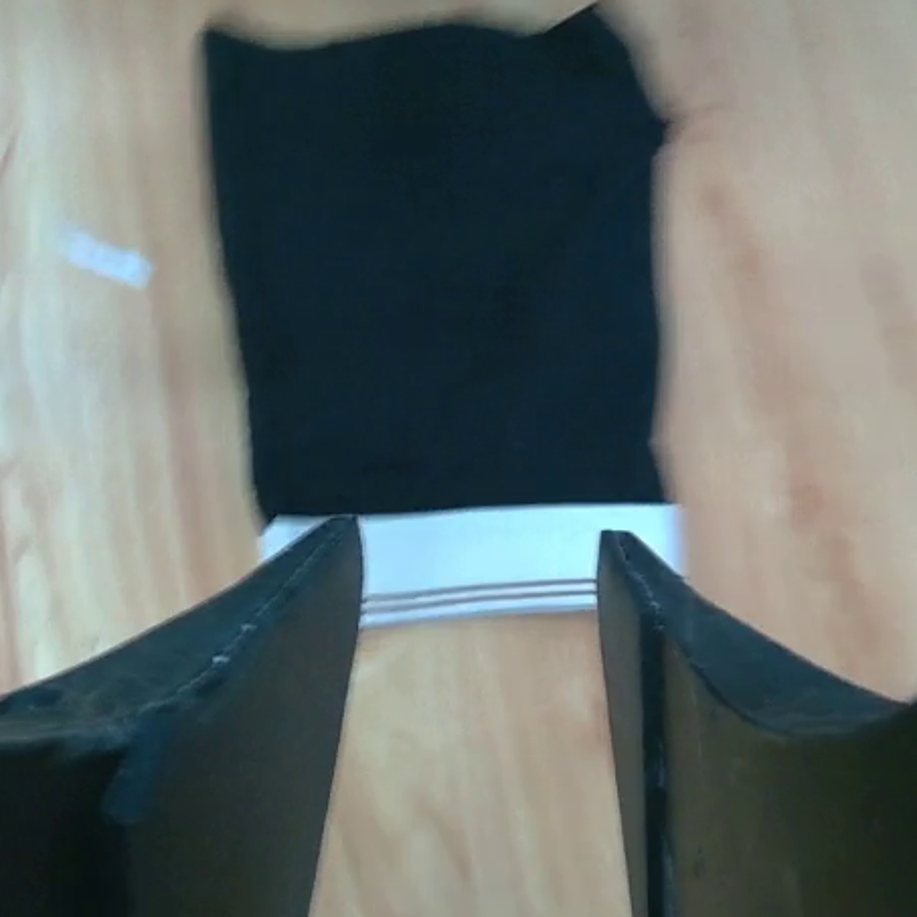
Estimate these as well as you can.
the black cloth at [434, 152] z-depth (centimeters): 33.0
true distance the white waistband at [464, 563] to the black cloth at [434, 152] (centimeters): 15.5
the black cloth at [434, 152] real width (centimeters): 16.4
